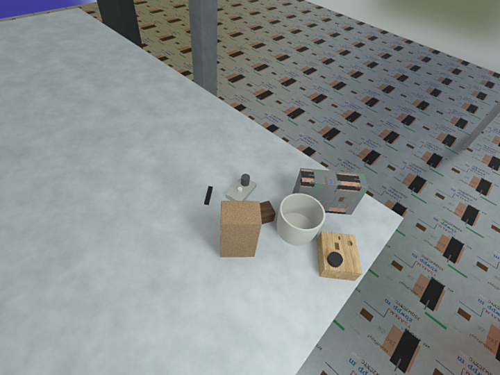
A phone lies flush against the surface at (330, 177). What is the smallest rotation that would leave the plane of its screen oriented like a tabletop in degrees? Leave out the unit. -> 0
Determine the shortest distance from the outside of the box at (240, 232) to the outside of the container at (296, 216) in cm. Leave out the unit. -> 6
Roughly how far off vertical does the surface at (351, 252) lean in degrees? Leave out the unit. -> 90
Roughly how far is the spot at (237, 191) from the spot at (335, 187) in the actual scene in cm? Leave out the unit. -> 25
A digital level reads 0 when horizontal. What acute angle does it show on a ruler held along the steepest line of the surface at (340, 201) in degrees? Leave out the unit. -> 90
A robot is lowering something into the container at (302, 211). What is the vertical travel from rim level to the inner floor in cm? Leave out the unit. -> 7
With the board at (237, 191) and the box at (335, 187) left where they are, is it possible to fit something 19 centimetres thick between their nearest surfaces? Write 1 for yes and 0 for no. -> 0
